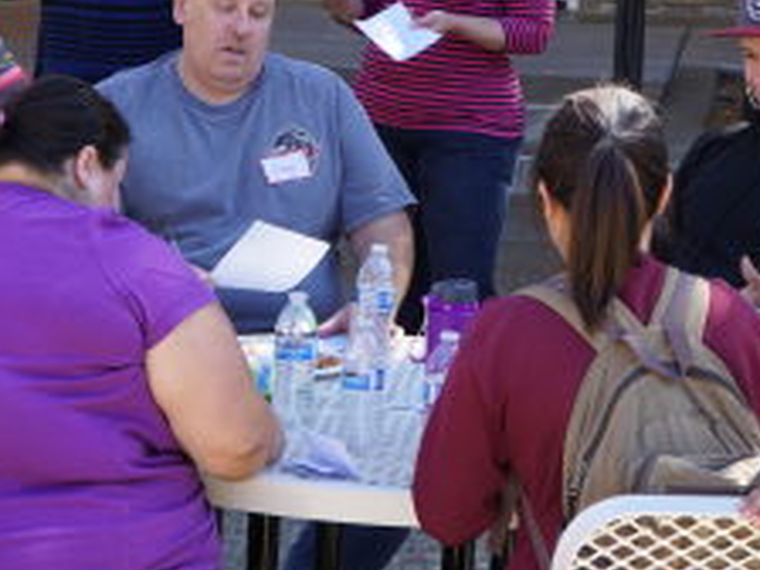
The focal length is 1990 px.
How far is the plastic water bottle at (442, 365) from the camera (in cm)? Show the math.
Endpoints: (457, 331), (425, 404)
Real size ≈ 13.3 cm
Size in the image = √((457 − 425)² + (404 − 331)²) = 80 px
Distance from the camera = focal length × real size / size in the image = 1990 × 13.3 / 80 = 330.8 cm
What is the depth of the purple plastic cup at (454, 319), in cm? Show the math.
Endpoints: (472, 280), (425, 353)
Real size ≈ 14.8 cm
Size in the image = √((472 − 425)² + (353 − 280)²) = 87 px
Distance from the camera = focal length × real size / size in the image = 1990 × 14.8 / 87 = 338.5 cm
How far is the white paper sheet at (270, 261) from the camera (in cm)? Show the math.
Endpoints: (222, 256), (325, 256)
Real size ≈ 19.3 cm
Size in the image = 325 − 222 = 103 px
Distance from the camera = focal length × real size / size in the image = 1990 × 19.3 / 103 = 372.9 cm
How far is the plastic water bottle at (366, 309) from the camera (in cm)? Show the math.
Endpoints: (383, 244), (362, 390)
Real size ≈ 25.1 cm
Size in the image = √((383 − 362)² + (390 − 244)²) = 148 px
Distance from the camera = focal length × real size / size in the image = 1990 × 25.1 / 148 = 337.5 cm
